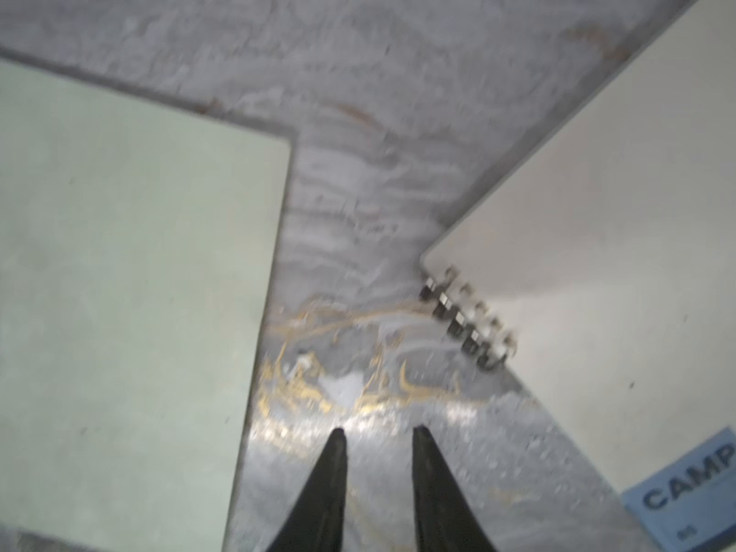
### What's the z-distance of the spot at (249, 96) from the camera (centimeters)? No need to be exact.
approx. 13 centimeters

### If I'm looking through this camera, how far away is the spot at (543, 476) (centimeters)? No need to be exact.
approx. 16 centimeters

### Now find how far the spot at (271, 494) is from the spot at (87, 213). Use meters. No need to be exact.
approx. 0.15 meters

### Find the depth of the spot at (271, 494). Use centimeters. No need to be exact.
approx. 17 centimeters

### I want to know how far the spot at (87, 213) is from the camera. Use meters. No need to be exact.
approx. 0.14 meters

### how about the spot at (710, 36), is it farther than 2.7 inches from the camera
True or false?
true

